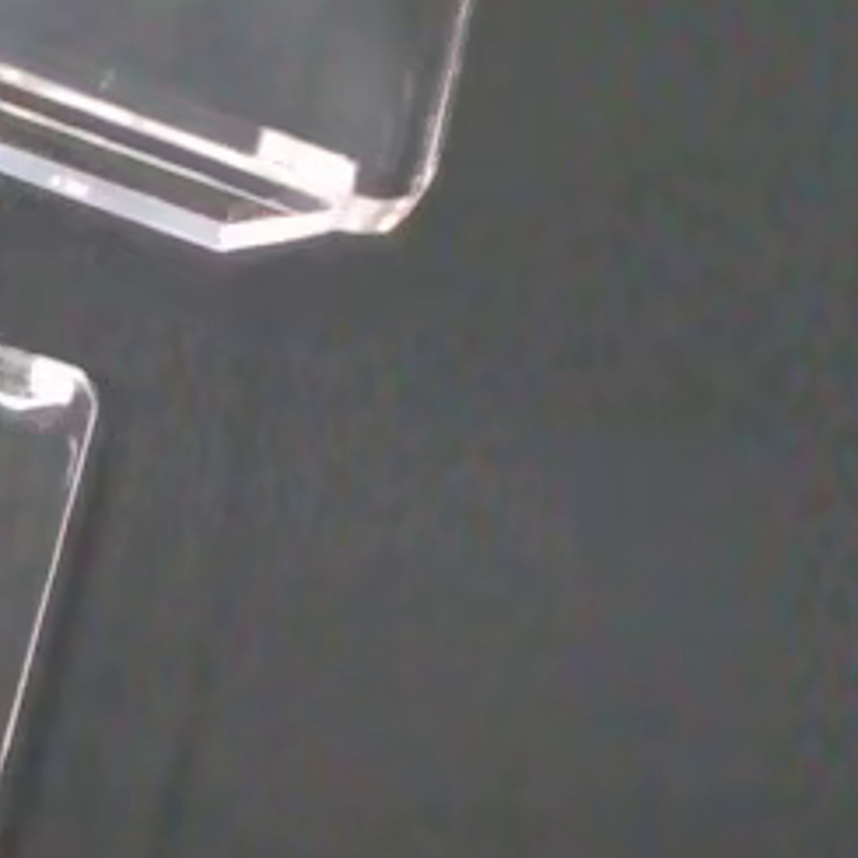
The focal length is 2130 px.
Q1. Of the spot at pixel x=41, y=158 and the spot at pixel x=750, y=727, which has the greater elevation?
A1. It's the spot at pixel x=41, y=158.

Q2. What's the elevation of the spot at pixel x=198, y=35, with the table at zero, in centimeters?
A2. It's 18.7 centimeters up.

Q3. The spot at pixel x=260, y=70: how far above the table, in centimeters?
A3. Its height is 18.7 centimeters.

